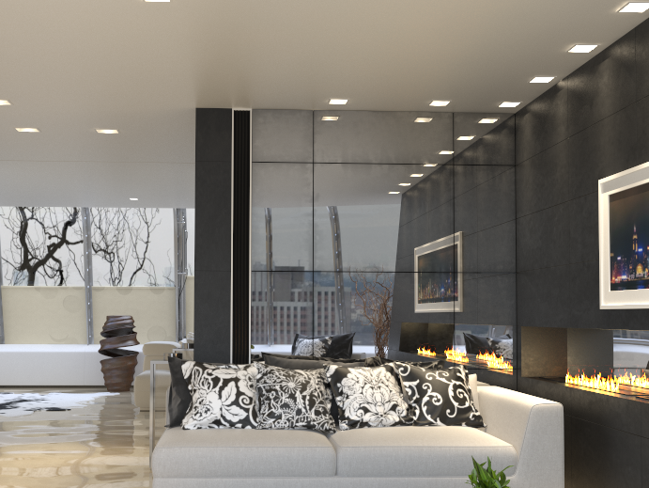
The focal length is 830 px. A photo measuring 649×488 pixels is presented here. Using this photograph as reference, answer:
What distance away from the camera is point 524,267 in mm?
6682

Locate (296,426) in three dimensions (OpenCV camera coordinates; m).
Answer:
(-0.19, 1.25, 5.65)

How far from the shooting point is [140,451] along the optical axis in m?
7.38

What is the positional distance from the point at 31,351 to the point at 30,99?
830cm

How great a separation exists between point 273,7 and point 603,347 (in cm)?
342

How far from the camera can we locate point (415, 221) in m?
6.81

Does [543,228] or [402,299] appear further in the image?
[402,299]

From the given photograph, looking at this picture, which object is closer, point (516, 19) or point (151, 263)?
point (516, 19)

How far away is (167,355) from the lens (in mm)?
6636

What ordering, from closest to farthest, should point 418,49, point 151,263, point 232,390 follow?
point 418,49, point 232,390, point 151,263

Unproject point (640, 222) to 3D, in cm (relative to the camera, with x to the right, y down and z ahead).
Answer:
(178, -12, 483)

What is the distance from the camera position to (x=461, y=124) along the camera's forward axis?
693 centimetres

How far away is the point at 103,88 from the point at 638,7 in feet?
11.9

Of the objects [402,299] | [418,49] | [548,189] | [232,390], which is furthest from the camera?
[402,299]

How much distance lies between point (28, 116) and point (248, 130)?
6.18 ft

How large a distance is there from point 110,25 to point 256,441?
8.78 feet

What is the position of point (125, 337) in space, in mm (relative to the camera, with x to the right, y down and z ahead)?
(-3206, 1496, 13198)

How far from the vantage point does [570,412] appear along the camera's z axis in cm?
573

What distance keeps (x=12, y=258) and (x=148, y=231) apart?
2369mm

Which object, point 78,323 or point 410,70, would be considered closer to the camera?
point 410,70

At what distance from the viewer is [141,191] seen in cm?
1111

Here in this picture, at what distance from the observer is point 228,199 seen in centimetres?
666

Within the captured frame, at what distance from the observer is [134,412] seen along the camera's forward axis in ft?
34.2
